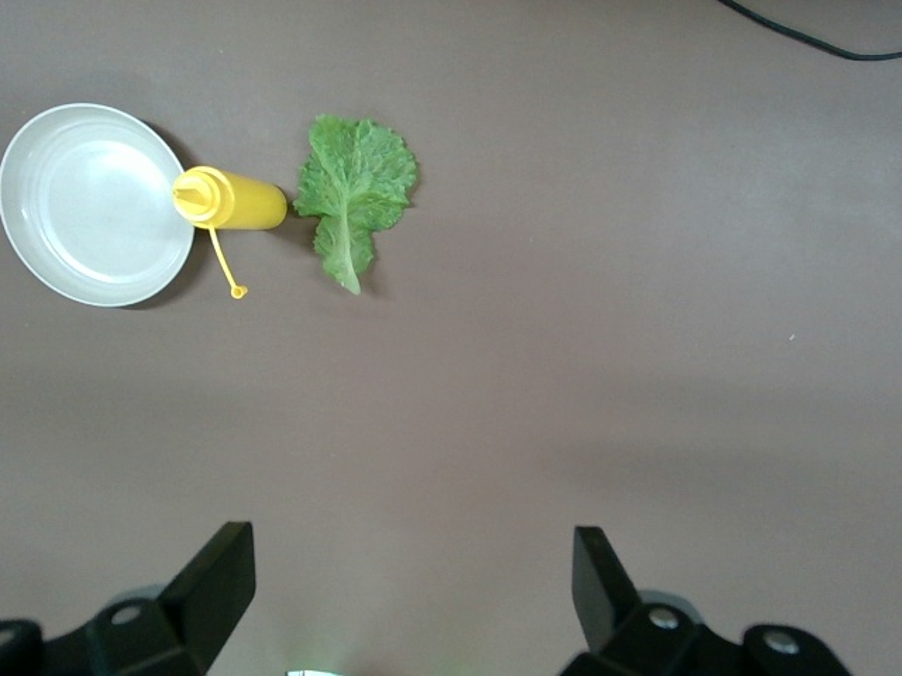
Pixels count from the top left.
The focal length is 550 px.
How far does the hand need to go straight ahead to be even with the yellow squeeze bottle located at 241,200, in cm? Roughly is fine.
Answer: Approx. 31 cm
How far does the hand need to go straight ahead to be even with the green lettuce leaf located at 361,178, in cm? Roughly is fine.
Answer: Approx. 40 cm
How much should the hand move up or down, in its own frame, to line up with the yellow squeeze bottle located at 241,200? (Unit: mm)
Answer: 141 mm up
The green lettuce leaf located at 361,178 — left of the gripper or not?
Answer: Yes
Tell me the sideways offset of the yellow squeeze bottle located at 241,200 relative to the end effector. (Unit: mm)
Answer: 163 mm to the left
